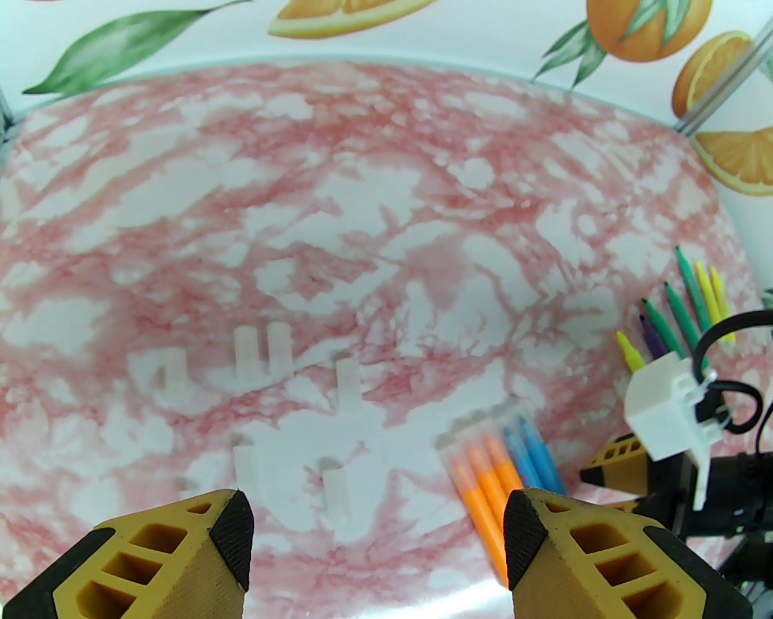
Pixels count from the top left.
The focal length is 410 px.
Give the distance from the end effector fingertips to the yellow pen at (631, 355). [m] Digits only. 0.340
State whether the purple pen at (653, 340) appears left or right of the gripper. right
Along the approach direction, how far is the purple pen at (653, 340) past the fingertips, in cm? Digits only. 21.9
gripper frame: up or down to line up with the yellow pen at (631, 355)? down
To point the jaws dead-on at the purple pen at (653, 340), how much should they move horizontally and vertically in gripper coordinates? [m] 0.299 right, 0.100 down
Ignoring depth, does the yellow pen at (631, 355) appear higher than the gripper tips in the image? yes
